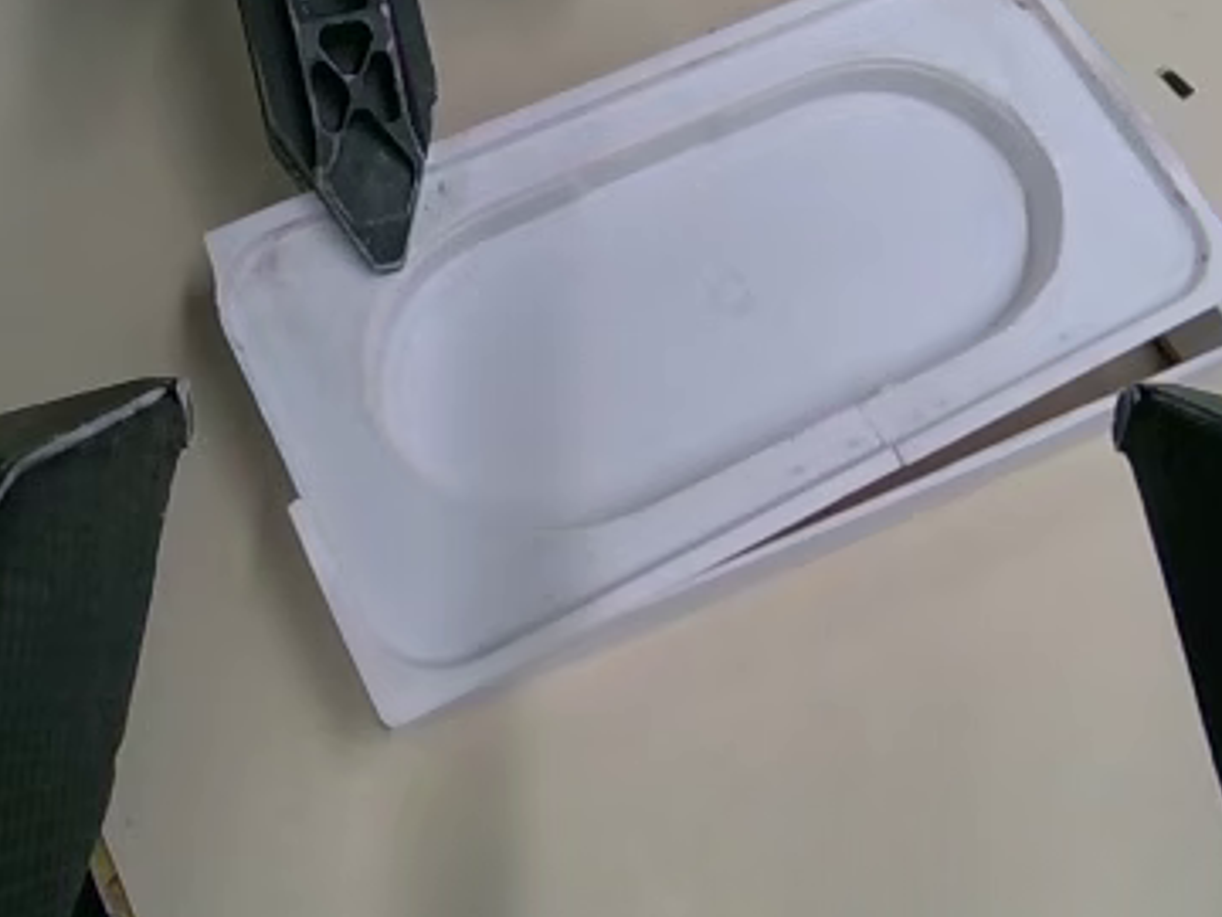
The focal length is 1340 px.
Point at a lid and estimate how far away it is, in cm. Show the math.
Pixel: (717, 283)
Edge pixels: (291, 469), (1150, 131)
Span in the image = √((1150 - 291)² + (469 - 131)²) = 923 px
Real span ≈ 18.2 cm
Depth = focal length · real span / span in the image = 1340 · 18.2 / 923 = 26.4 cm
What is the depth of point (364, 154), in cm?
22.7
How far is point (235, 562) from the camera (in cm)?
22.9
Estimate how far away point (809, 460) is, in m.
0.242
